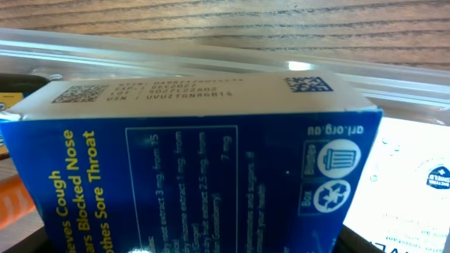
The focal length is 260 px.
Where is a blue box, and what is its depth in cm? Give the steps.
Pixel: (184, 169)
Endpoints: (18, 170), (363, 166)
Apparent span = √((363 - 18)² + (170 - 166)²) = 345 px
Physical span ≈ 7.5 cm
Depth = focal length · physical span / apparent span = 260 · 7.5 / 345 = 5.7 cm
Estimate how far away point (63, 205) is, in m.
0.06
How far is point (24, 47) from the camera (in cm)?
19.6
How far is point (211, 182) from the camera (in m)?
0.06
